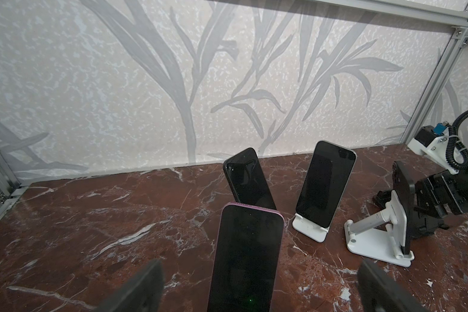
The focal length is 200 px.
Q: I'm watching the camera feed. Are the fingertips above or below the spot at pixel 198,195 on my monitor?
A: below
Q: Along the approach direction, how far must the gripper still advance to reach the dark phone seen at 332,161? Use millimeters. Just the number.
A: 254
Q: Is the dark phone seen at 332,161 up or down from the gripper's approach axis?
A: down
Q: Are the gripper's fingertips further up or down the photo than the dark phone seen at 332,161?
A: down
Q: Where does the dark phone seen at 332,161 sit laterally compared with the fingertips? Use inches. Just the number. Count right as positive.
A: +5.0
